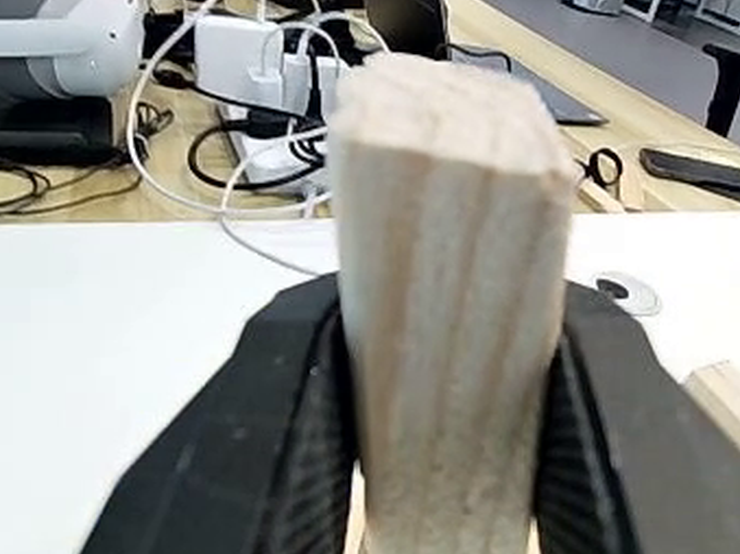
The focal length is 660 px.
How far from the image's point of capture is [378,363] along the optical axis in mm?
75

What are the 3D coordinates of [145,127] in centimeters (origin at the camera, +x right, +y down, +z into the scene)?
(-20.8, -14.1, 65.0)

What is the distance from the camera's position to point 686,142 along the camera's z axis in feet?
3.224

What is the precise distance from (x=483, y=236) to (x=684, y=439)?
0.027 meters

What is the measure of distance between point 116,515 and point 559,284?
1.83 inches

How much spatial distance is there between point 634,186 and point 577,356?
78.4 centimetres

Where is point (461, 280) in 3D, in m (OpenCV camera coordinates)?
(0.010, 0.000, 0.068)

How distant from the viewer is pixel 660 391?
0.064m

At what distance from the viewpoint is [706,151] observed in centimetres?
95.7

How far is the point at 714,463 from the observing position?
0.057m

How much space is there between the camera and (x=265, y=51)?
617 millimetres

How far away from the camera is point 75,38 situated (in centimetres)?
55.2

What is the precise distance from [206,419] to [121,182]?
0.551 m

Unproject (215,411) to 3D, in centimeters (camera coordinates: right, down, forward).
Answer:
(-1.5, 1.3, 6.6)

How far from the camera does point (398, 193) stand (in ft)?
0.216

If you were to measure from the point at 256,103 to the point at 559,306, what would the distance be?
598mm

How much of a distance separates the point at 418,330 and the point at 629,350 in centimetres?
2.3

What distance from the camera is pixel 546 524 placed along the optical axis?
7.5 cm
